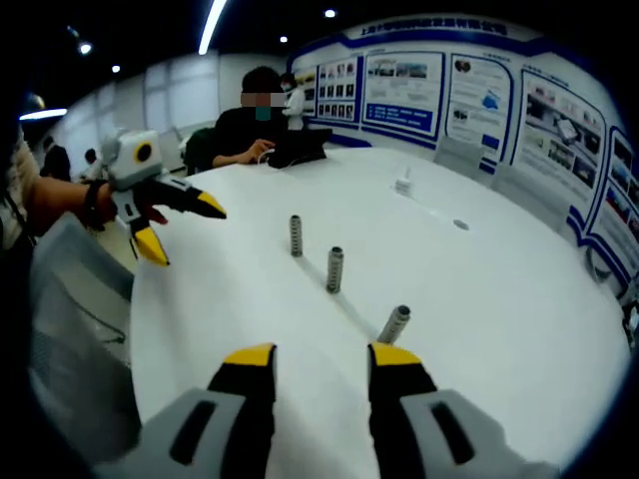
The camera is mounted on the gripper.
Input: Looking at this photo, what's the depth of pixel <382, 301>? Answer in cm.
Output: 22.4
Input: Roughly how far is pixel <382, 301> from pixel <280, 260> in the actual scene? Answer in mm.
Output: 141
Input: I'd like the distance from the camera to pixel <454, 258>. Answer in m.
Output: 0.289
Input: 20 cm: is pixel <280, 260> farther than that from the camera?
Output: yep
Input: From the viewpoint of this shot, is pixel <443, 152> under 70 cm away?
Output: nope
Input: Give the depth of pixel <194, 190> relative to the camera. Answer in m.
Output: 0.233
